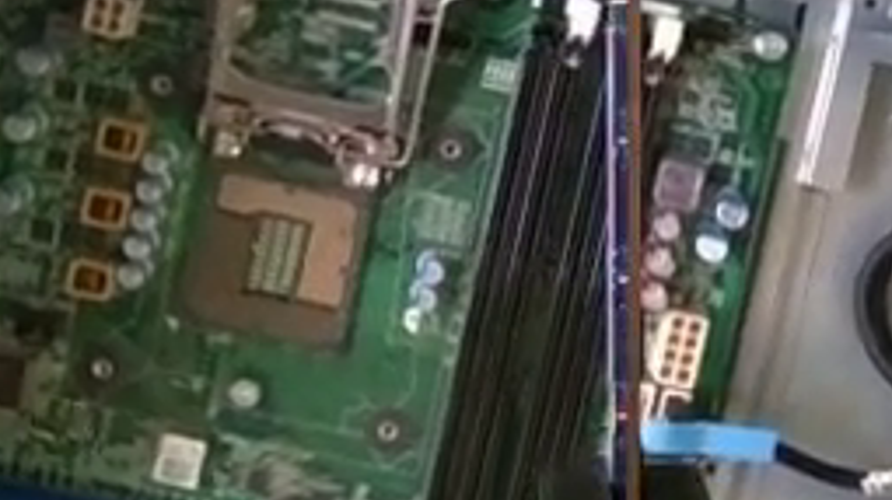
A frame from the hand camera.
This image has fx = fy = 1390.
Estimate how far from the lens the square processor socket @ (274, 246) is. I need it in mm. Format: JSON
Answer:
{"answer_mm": 355}
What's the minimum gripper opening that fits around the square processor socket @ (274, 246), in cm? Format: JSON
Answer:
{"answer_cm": 4.4}
